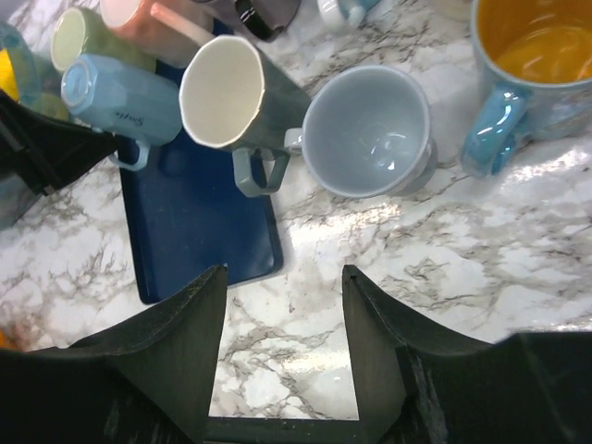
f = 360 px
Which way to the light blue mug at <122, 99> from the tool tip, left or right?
Left
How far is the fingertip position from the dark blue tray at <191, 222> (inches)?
12 inches
